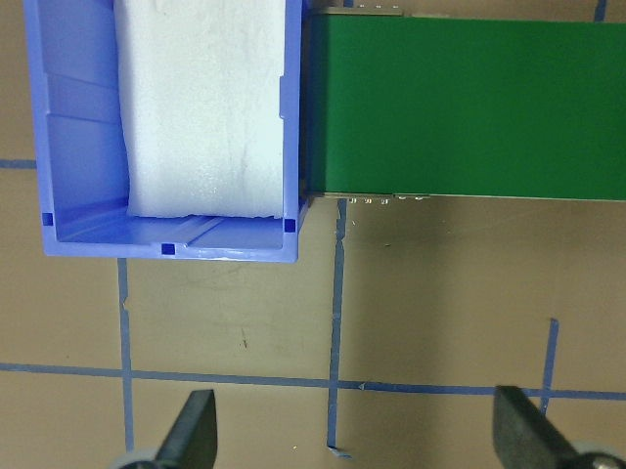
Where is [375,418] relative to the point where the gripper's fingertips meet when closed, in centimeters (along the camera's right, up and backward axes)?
(5.7, -15.6, -36.9)

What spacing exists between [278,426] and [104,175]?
1.116 feet

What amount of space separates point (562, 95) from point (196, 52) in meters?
0.329

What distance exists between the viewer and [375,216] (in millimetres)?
484

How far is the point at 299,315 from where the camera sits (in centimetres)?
50.9

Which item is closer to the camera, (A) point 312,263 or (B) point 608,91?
(B) point 608,91

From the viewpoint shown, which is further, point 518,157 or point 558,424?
point 558,424

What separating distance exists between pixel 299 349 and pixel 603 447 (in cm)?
37.2

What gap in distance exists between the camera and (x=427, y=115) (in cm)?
39.0

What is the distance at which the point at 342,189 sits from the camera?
15.84 inches

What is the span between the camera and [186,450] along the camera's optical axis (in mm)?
114

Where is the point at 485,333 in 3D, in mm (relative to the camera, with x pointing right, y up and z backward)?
(189, -108, -505)

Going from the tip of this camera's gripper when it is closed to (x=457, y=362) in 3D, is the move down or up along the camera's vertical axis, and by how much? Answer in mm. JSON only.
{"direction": "down", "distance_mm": 86}

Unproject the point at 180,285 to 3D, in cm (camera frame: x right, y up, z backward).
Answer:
(-15.1, -5.5, -50.7)

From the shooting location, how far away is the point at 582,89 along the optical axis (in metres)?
0.383

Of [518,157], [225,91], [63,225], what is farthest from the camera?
[225,91]

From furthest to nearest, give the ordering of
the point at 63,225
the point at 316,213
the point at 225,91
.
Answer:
the point at 316,213
the point at 225,91
the point at 63,225

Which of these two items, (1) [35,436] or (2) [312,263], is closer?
(2) [312,263]

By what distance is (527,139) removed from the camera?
39.0 cm

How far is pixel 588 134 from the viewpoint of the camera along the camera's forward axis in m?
0.389

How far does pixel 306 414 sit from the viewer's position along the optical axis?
0.531m

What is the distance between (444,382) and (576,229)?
0.723 ft

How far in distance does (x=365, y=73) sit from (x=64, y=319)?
0.426 m

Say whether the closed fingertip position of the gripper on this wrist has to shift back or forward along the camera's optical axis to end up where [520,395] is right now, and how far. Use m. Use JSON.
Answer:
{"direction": "back", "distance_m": 0.025}

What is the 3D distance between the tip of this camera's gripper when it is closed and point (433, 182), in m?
0.276

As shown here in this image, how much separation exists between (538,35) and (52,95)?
0.393m

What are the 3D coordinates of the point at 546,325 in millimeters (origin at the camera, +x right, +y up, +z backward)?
(255, -99, -500)
